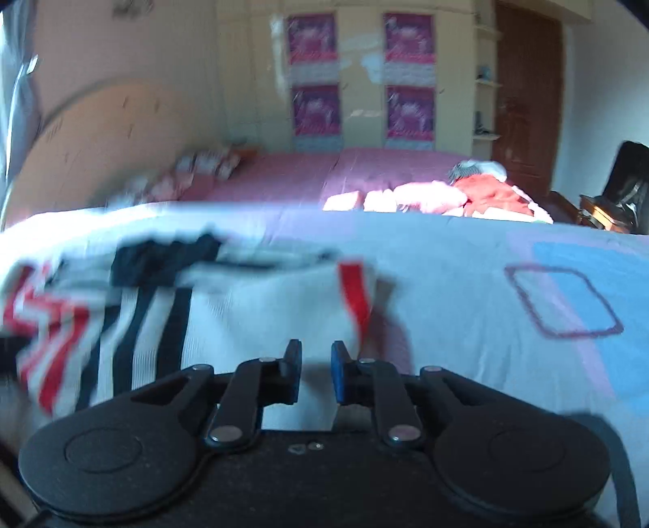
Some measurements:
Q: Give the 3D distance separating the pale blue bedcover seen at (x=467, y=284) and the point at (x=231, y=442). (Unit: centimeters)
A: 24.0 cm.
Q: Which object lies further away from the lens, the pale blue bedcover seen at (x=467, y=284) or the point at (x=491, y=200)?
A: The point at (x=491, y=200).
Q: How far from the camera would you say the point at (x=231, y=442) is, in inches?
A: 2.1 in.
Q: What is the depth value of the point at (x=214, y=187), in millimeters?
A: 1422 mm.
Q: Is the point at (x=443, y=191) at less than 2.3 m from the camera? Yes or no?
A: Yes.
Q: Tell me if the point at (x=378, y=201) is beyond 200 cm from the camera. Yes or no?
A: No.
